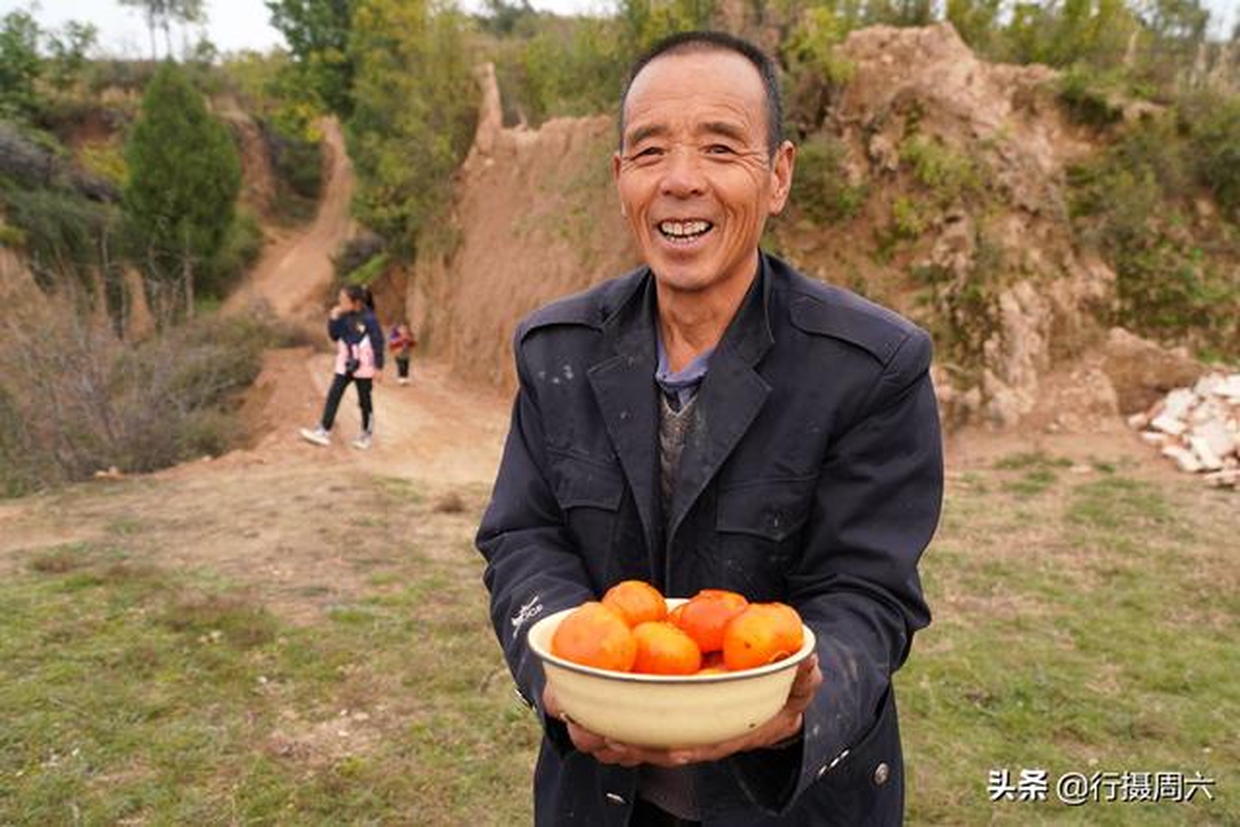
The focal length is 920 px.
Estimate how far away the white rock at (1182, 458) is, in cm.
850.0
